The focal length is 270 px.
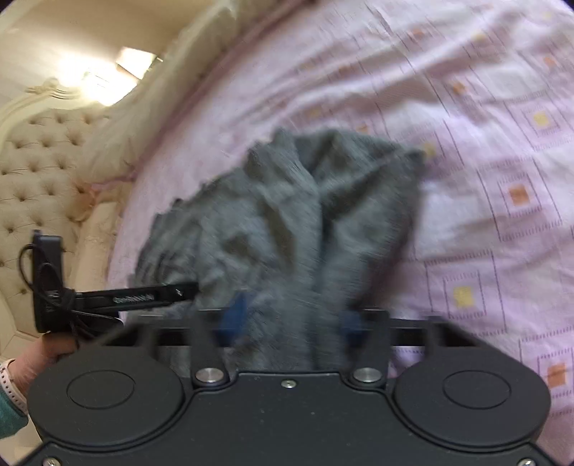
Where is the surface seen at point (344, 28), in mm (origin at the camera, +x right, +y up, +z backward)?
(65, 250, -248)

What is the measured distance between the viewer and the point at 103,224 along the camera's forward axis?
31.15 inches

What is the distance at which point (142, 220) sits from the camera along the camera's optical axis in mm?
538

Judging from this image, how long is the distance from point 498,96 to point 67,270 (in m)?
1.40

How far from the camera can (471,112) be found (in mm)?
126

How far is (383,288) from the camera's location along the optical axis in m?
0.14

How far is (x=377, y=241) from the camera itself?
13.6cm

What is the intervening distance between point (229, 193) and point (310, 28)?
0.933 ft

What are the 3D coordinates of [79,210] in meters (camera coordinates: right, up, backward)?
(-1.024, 0.122, -0.996)

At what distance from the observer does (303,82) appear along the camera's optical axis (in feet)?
0.86

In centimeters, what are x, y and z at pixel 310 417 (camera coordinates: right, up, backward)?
(0.4, -3.7, -4.5)

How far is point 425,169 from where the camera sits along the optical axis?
143mm

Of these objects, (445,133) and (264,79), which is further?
(264,79)

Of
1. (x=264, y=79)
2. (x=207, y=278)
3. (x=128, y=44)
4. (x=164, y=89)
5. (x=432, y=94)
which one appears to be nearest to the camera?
(x=432, y=94)

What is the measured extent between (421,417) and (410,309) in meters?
0.09

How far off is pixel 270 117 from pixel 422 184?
0.662 ft

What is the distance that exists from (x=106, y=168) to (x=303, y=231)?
96.2 cm

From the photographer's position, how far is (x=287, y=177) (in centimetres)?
20.2

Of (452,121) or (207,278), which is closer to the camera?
(452,121)

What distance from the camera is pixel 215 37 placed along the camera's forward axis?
454 mm

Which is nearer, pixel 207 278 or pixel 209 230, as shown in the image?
pixel 207 278

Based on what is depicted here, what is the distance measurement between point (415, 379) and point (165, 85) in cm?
74.6

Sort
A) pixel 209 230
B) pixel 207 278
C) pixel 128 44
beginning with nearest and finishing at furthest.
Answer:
pixel 207 278 < pixel 209 230 < pixel 128 44
